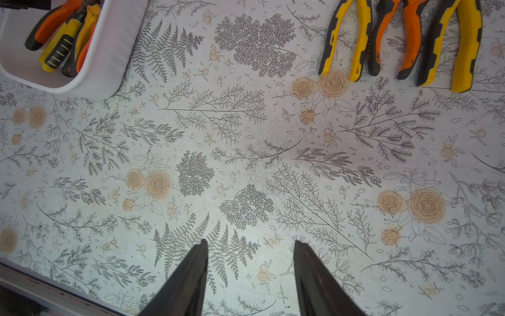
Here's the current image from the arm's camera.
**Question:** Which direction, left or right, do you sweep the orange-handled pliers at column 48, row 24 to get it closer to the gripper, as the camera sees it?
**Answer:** Right

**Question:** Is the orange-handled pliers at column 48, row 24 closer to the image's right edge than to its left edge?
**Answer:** No

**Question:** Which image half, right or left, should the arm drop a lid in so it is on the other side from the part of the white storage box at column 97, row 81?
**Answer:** Right

